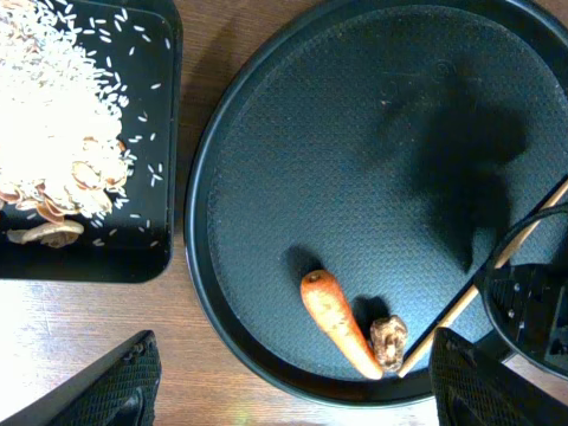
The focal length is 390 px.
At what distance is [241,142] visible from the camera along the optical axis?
11.16 inches

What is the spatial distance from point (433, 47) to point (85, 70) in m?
0.244

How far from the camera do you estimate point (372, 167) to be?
30.3cm

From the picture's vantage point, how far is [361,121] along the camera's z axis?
0.291 meters

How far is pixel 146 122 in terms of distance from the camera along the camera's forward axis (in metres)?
0.271

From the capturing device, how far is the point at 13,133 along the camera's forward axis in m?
0.249

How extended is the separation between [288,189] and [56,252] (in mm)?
176

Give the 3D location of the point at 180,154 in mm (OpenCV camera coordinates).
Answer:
(-75, -43, 282)

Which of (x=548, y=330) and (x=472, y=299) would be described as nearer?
(x=548, y=330)

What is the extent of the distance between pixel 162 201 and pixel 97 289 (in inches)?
3.55

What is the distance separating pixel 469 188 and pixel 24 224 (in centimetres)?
34.5

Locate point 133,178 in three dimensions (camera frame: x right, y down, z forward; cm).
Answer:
(-10.8, -2.5, 28.1)

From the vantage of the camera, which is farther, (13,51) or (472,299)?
(472,299)

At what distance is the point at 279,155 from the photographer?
0.290 meters

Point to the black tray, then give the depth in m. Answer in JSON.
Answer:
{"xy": [60, 266], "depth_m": 0.273}

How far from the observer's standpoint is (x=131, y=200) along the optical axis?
28.5 cm

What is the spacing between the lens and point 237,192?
0.294m

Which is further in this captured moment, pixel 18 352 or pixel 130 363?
pixel 18 352

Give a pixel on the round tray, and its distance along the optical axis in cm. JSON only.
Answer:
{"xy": [309, 142], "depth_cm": 29.0}
